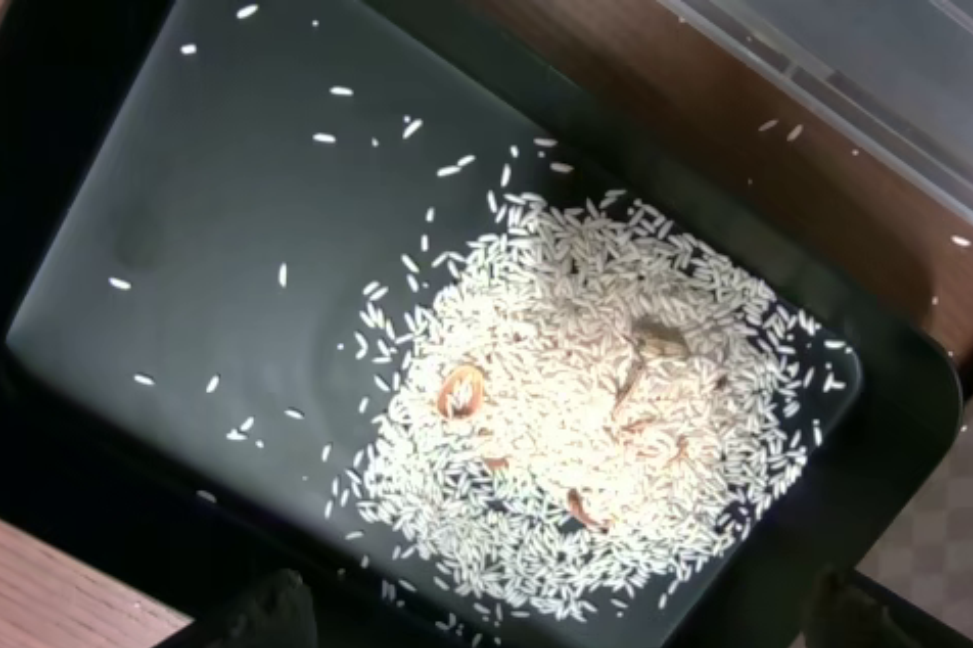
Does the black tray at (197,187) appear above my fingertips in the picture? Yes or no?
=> Yes
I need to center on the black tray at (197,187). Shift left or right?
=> left
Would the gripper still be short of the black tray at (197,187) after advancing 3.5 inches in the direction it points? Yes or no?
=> Yes
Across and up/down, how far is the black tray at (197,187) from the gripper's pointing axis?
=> 4.3 inches left; 1.3 inches up
